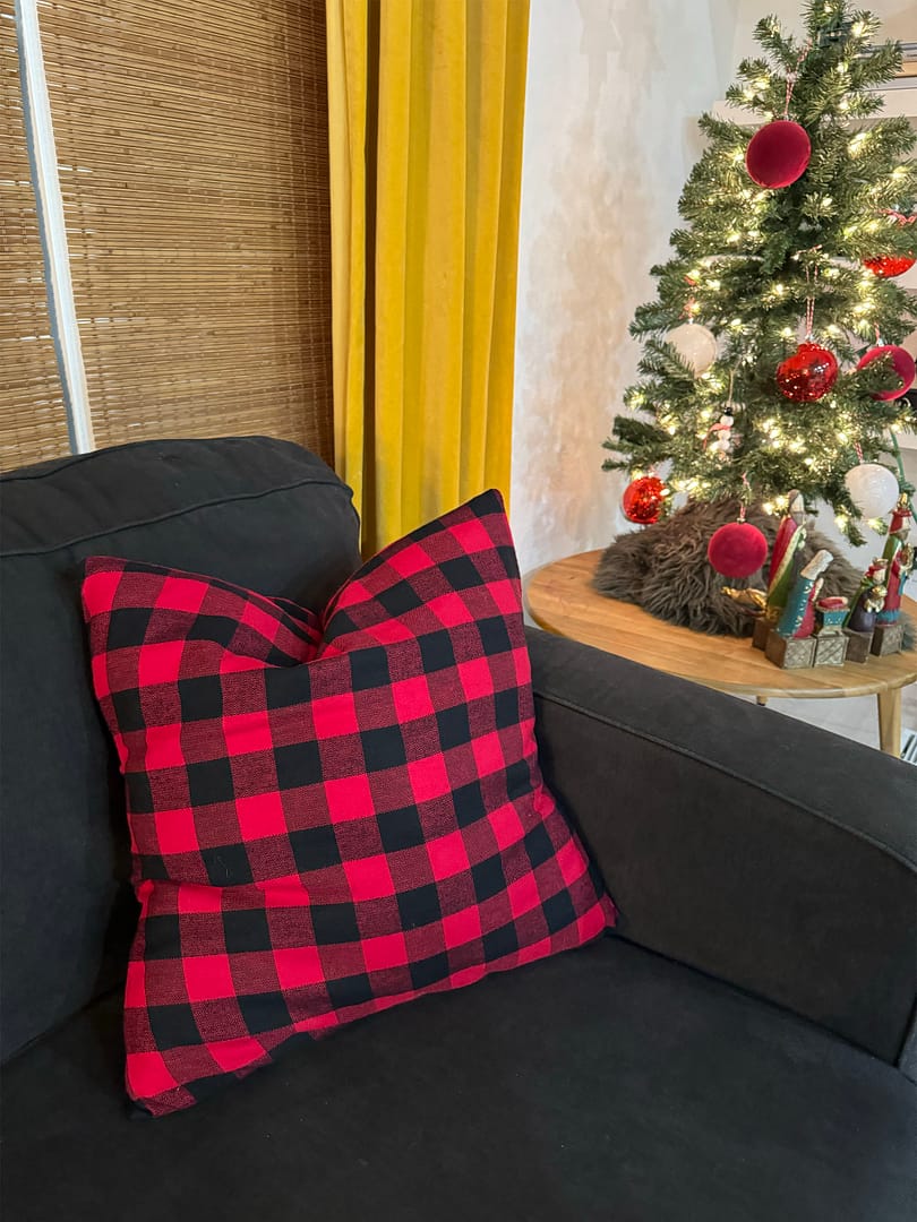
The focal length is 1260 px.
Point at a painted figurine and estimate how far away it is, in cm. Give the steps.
Position in the image: (785, 554)
Edge pixels: (772, 621), (798, 492)
Size in the image = √((798 - 772)² + (621 - 492)²) = 132 px
Actual size ≈ 17.3 cm
Depth = focal length · actual size / size in the image = 1260 · 17.3 / 132 = 165.1 cm
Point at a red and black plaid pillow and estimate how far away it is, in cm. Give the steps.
Position in the image: (327, 800)
Edge pixels: (191, 1103), (489, 492)
Size in the image = √((489 - 191)² + (1103 - 492)²) = 680 px
Actual size ≈ 58.4 cm
Depth = focal length · actual size / size in the image = 1260 · 58.4 / 680 = 108.2 cm
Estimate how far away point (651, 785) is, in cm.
118.8
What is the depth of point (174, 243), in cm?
149.6
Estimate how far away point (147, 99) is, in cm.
142.3
